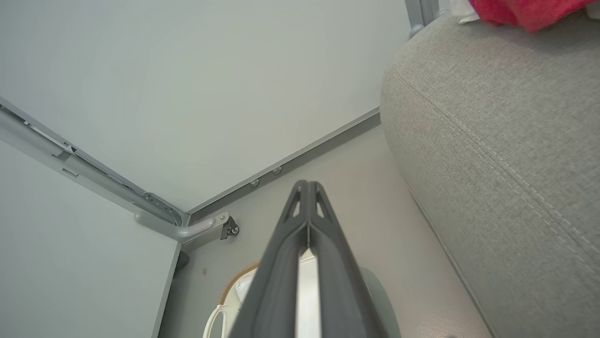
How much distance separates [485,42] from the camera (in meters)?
0.221

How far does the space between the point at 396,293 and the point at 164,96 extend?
2.288 ft

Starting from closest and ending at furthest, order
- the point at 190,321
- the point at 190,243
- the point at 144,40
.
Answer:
the point at 144,40 < the point at 190,321 < the point at 190,243

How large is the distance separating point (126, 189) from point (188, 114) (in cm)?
33.8

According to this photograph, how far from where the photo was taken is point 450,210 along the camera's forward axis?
228 millimetres

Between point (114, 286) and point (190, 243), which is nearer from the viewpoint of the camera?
point (114, 286)

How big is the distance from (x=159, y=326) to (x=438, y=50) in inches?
33.47

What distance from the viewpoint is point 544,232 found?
14.1 centimetres

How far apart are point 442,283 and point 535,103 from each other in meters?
0.356

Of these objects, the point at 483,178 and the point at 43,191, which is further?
the point at 43,191

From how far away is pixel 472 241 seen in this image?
204mm

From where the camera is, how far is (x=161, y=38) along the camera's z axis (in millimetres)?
498

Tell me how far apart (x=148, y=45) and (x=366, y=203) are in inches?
24.90

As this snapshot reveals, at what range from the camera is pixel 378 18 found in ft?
1.727

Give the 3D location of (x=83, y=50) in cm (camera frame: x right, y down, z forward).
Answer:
(-48.2, -26.4, 48.5)

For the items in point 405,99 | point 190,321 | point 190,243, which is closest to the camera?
point 405,99

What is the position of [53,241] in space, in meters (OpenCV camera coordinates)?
(-0.553, 0.162, 0.487)

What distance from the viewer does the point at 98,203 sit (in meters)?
0.607

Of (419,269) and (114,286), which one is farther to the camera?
(114,286)

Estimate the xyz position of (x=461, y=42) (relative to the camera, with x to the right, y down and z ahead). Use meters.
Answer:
(0.177, -0.138, 0.244)

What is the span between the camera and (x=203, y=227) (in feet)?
2.478

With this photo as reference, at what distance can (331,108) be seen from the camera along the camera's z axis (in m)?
0.667

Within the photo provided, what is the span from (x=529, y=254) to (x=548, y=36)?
179mm
